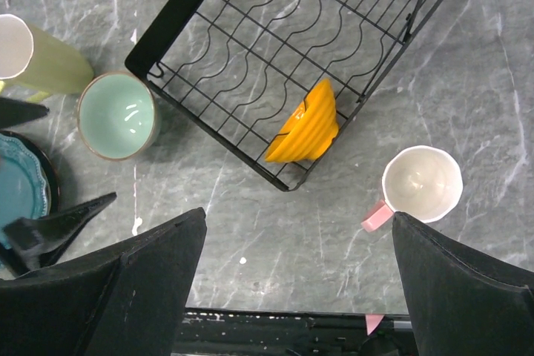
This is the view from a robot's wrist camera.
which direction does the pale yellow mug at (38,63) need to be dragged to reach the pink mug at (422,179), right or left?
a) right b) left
a)
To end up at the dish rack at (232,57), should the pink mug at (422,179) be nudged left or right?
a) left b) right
a)
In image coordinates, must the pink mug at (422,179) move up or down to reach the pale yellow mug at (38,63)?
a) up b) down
a)
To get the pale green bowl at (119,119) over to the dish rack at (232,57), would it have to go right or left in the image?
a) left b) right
b)
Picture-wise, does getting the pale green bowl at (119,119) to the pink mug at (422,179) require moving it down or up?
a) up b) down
b)
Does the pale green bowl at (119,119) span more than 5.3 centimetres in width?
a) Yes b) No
a)
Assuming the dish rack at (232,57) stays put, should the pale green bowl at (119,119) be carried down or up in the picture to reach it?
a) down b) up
b)
